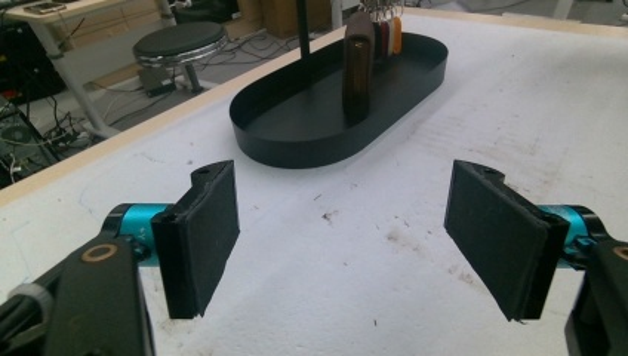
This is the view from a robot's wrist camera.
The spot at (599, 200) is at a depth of 229 mm.
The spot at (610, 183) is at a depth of 241 mm.
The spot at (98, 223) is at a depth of 264 mm.
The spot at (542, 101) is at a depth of 335 mm.
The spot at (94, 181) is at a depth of 309 mm.
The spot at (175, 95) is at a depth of 1932 mm.
